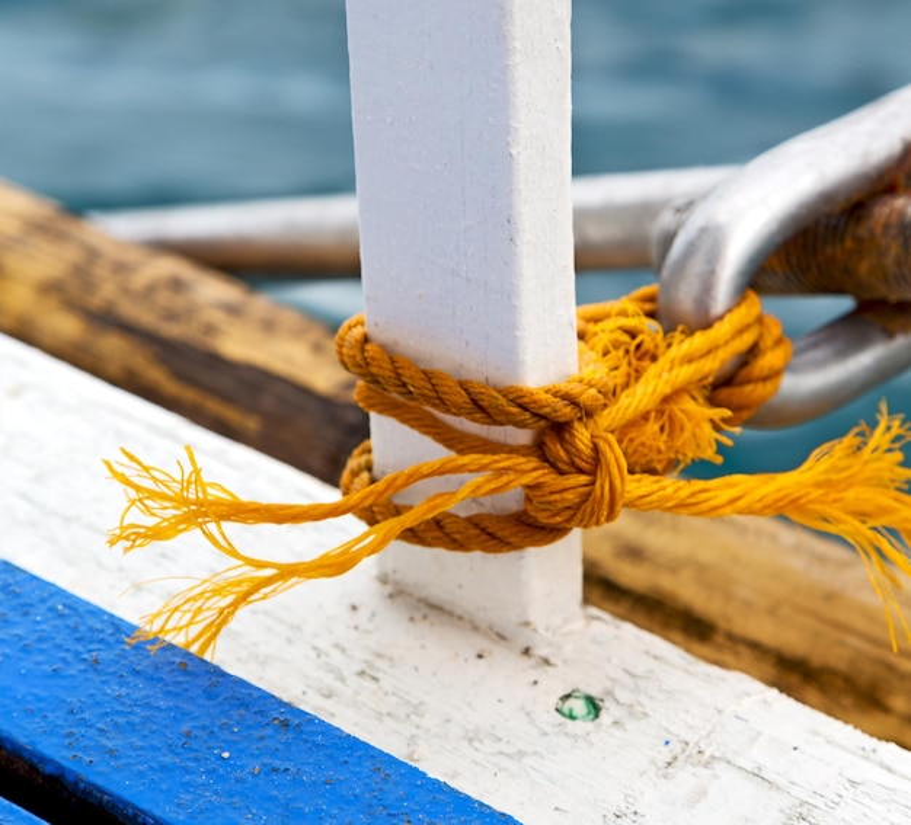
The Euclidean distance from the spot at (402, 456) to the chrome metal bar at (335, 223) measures 319 mm.
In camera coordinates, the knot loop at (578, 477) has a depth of 439 mm.
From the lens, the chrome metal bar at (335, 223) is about 771 mm away.
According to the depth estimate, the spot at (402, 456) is 465 mm from the camera.
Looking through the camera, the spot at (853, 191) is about 485 mm away.
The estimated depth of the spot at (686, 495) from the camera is 444 mm.
